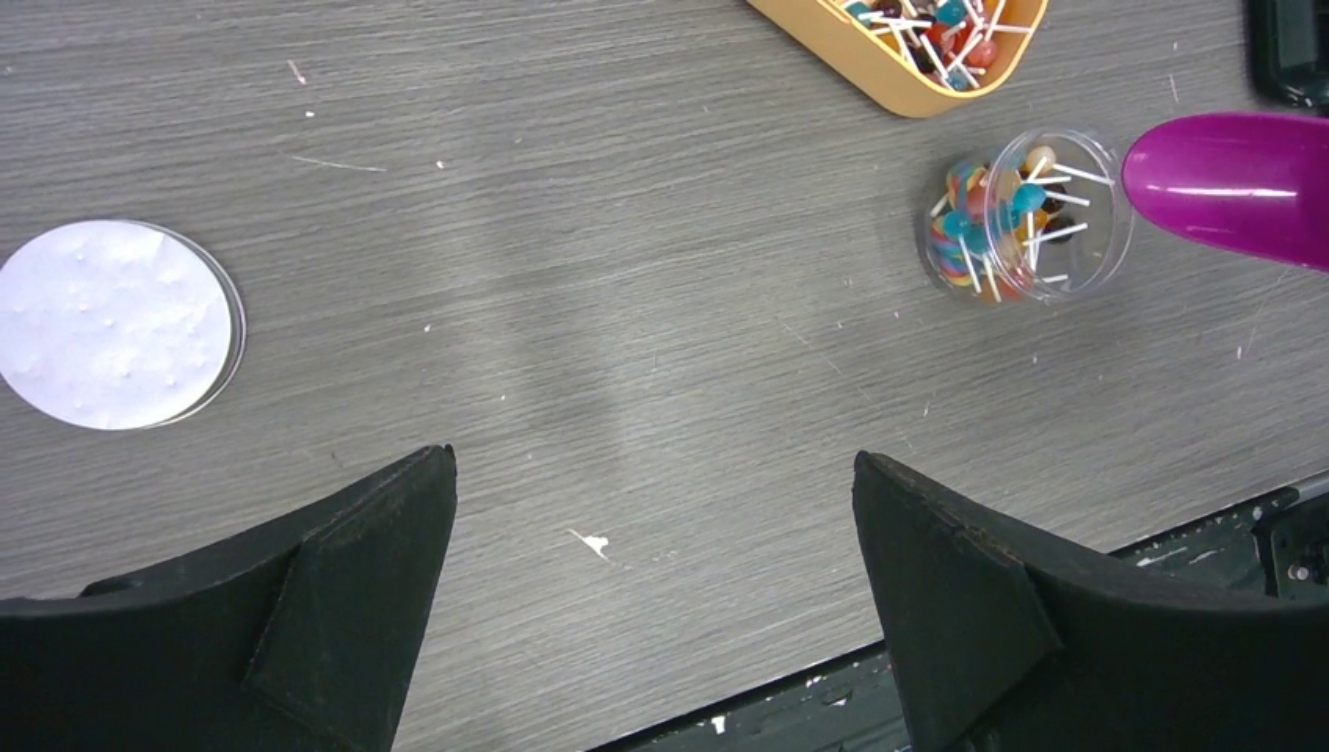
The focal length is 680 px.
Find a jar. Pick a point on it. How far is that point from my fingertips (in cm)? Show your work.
Where the fingertips would meet: pixel (653, 461), depth ~ 14.9 cm
Jar: pixel (1027, 223), depth ~ 33.2 cm
Ahead = object depth - fingertip depth = 33.2 - 14.9 = 18.3 cm
Right of the fingertips ~ 18.2 cm
Down from the fingertips ~ -9.6 cm
Distance = sqrt(ahead**2 + right**2 + down**2) = sqrt(18.3**2 + 18.2**2 + (-9.6)**2) = 27.5 cm
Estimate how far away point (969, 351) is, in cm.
37.8
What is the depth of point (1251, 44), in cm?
41.8
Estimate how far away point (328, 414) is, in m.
0.295
